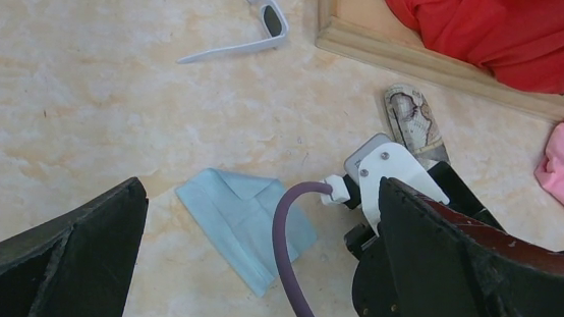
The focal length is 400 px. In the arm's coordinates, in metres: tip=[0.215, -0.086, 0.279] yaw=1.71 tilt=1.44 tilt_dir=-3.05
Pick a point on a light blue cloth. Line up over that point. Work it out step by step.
Light blue cloth: at (231, 205)
Spot straight below the gripper: (174, 305)
Error right in the picture ~ 0.048 m
Error up in the picture ~ 0.104 m
Picture right, in the arm's axes = (cos(yaw), sin(yaw)) = (cos(1.71), sin(1.71)) = (-0.139, 0.990)
Picture up, in the arm's axes = (-sin(yaw), cos(yaw)) = (-0.990, -0.139)
Move = error right * picture right + error up * picture up = 0.048 * (-0.139, 0.990) + 0.104 * (-0.990, -0.139) = (-0.110, 0.033) m
Target = tip + move = (0.215, -0.086) + (-0.110, 0.033) = (0.105, -0.053) m
Length of the move = sqrt((-0.110)**2 + 0.033**2) = 0.115 m
Lined up already (within 0.02 m)? 0.115 >= 0.02, so no
